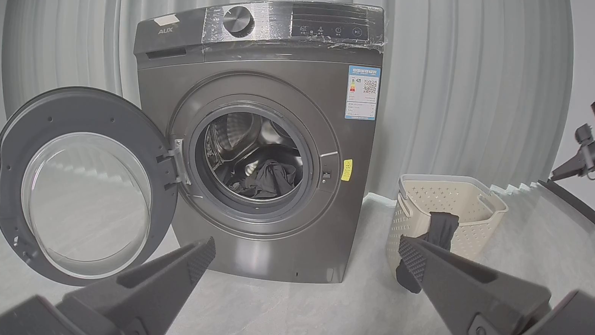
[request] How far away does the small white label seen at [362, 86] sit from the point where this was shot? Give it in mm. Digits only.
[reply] 392
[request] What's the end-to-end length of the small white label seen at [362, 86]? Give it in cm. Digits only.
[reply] 11.2
